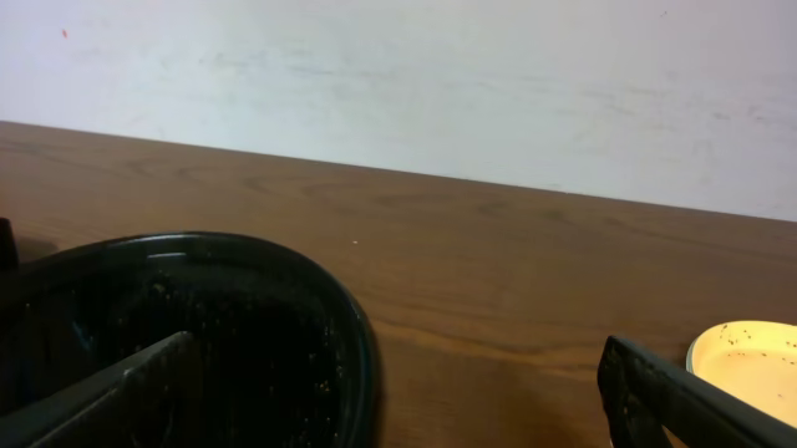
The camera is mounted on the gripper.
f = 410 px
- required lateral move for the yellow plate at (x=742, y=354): right
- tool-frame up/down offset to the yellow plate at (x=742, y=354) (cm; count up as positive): -15.4
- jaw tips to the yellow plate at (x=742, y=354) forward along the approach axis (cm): 17.3
